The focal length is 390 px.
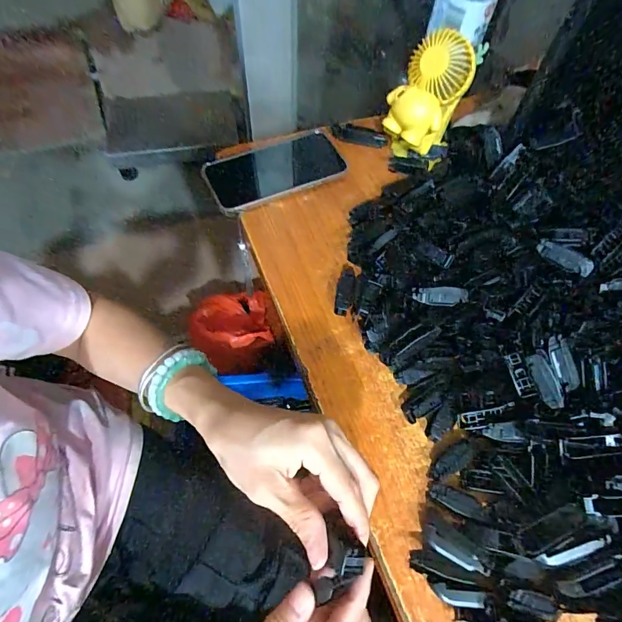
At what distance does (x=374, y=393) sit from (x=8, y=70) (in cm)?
193.9

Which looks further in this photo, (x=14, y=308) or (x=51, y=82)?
(x=51, y=82)

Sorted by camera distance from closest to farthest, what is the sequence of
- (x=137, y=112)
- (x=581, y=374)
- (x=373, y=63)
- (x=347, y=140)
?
(x=581, y=374), (x=347, y=140), (x=373, y=63), (x=137, y=112)

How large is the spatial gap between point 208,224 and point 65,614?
1081 millimetres

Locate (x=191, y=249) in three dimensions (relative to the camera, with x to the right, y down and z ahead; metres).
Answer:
(-0.386, -0.197, 1.290)

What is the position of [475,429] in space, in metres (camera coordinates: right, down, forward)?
(0.145, 0.105, 0.337)

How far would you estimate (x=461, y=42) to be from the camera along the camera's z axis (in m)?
0.399

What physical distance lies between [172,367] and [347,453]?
0.147m

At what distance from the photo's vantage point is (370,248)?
41.9 cm

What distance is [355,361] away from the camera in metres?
0.382

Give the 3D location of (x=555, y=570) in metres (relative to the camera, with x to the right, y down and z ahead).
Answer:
(0.176, 0.187, 0.270)

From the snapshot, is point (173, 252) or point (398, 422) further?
point (173, 252)

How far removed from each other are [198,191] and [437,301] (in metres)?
1.046

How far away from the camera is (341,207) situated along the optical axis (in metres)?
0.474

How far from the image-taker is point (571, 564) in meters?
0.269

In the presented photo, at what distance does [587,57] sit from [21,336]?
1.882 ft

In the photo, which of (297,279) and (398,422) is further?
(297,279)

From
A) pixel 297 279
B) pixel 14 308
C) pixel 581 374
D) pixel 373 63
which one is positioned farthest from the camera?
pixel 373 63

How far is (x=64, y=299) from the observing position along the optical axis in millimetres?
316

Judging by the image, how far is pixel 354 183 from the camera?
496mm

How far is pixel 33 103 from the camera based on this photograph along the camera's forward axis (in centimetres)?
149.1

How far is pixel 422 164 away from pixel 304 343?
0.925 ft

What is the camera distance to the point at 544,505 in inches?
11.57
